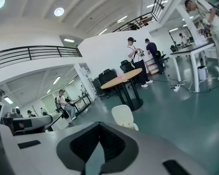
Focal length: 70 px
What is the distance between point (39, 58) and the raised bin lid shows near (124, 115), measured point to point? (in m) Leave out the unit. -> 3.51
Which object, point (76, 49) or the raised bin lid shows near (124, 115), has more distance to the camera? -> point (76, 49)
Using depth, how far is point (79, 50) from point (38, 111)? (in m) Leave out the unit. -> 6.91
What's the depth of point (79, 50) in this frame? (in m) Leave out the unit. -> 3.78
Which object, point (38, 111) or point (137, 37), has more distance to the camera? -> point (38, 111)
So how far away from us is point (141, 42) in this picture? (in m) Leave out the unit. -> 2.67
